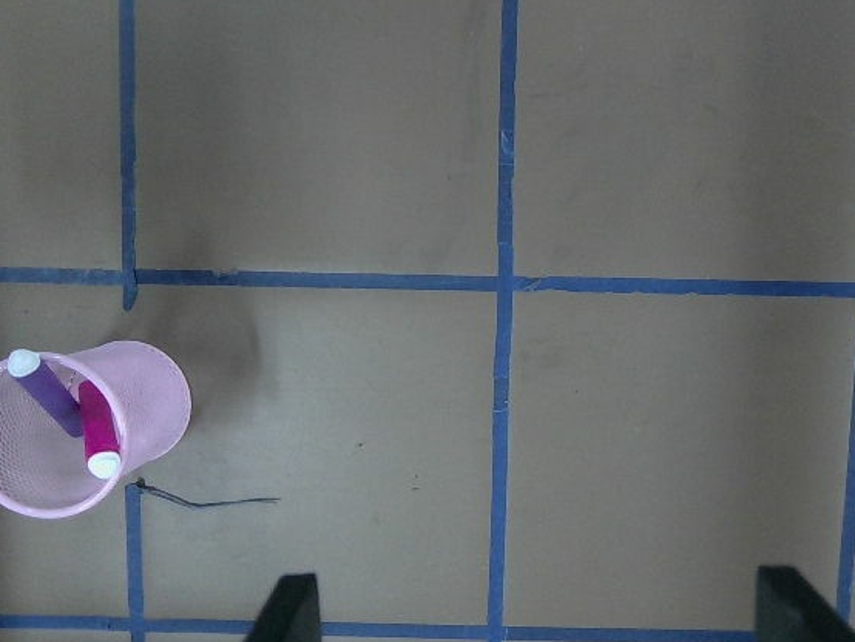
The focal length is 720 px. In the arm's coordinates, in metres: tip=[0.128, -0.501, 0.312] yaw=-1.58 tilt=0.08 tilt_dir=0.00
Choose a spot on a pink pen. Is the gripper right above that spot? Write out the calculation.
Pink pen: at (98, 420)
Going straight down, the gripper lands at: (501, 402)
Gap right in the image ≈ -0.226 m
Gap up in the image ≈ 0.006 m (as if seen from straight overhead; perspective puts the point's pixel below the landing spot)
Image right, in the arm's axes = (cos(yaw), sin(yaw)) = (cos(-1.58), sin(-1.58)) = (-0.009, -1.000)
Image up, in the arm's axes = (-sin(yaw), cos(yaw)) = (1.000, -0.009)
Move = gap right × image right + gap up × image up = -0.226 × (-0.009, -1.000) + 0.006 × (1.000, -0.009) = (0.008, 0.226) m
Goal = tip + move = (0.128, -0.501) + (0.008, 0.226) = (0.136, -0.275) m
Distance to move = √(0.008² + 0.226²) = 0.226 m
Lined up (within 0.02 m)? 0.226 ≥ 0.02, so no
